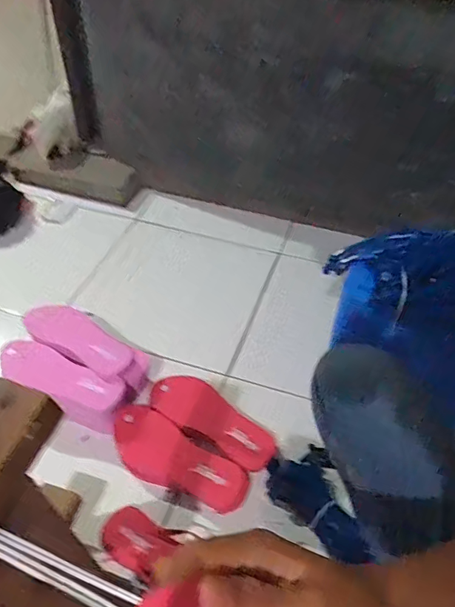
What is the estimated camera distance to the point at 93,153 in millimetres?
1303

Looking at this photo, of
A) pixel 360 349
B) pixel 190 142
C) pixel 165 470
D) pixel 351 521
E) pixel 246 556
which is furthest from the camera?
pixel 190 142

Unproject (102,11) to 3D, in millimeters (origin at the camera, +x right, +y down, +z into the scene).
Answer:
(-265, -622, 1038)

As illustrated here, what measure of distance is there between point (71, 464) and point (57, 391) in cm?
12.5

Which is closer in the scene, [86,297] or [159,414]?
[159,414]

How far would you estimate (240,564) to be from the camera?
0.736 ft

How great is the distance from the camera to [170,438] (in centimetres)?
79.7

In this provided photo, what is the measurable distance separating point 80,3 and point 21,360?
2.595 ft

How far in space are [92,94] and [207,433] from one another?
0.922m

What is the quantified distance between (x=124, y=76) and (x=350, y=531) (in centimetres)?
106.9

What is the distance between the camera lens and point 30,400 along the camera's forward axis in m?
0.246

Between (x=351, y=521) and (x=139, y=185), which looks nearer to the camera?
(x=351, y=521)

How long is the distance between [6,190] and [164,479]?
2.711 feet

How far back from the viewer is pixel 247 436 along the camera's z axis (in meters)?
0.789

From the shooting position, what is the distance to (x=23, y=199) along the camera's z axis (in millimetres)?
1242

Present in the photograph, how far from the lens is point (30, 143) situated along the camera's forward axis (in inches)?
51.00

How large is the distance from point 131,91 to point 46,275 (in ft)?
1.659

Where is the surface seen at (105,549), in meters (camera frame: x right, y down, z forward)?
(-0.180, 0.364, 0.690)

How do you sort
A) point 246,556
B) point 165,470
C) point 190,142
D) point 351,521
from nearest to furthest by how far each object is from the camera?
1. point 246,556
2. point 351,521
3. point 165,470
4. point 190,142

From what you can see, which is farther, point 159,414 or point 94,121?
point 94,121

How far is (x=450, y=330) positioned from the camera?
574 mm

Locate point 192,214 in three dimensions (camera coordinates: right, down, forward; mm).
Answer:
(-92, -230, 1241)

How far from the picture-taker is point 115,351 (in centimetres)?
83.0
